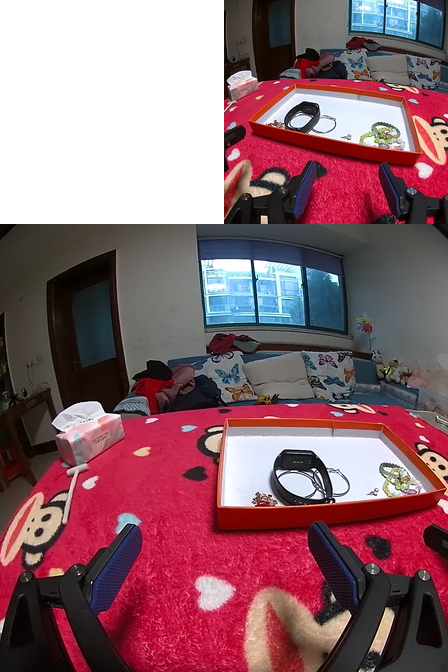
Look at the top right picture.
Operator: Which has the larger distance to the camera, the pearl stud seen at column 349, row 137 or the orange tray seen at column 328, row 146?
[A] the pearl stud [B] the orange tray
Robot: A
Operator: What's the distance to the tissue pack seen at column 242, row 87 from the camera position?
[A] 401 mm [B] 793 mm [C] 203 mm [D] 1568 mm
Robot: A
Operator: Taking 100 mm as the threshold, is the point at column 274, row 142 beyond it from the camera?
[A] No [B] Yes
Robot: B
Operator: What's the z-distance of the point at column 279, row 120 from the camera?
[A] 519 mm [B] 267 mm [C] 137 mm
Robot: B
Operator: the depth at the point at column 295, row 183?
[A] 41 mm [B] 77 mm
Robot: B
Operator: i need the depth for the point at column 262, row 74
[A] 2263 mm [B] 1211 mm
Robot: A
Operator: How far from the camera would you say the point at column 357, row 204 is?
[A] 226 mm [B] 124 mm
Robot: B
